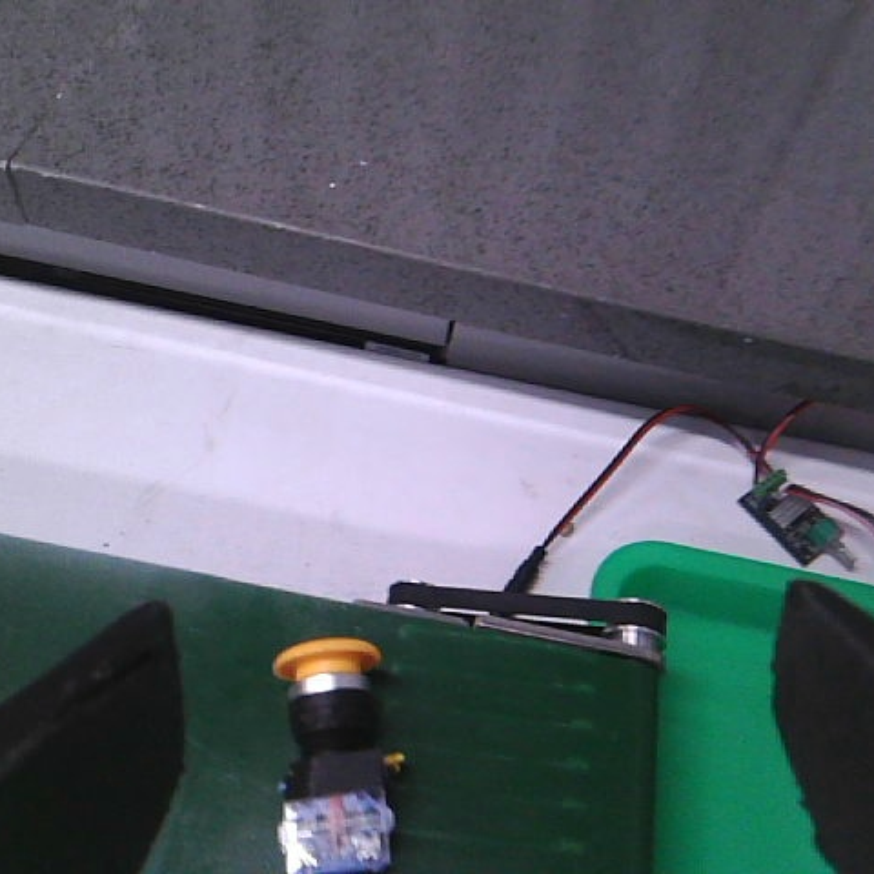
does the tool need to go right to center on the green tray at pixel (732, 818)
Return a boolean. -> true
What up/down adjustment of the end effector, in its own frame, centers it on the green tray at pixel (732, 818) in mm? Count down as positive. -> 230
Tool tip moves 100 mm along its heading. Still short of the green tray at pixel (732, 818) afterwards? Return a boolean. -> true
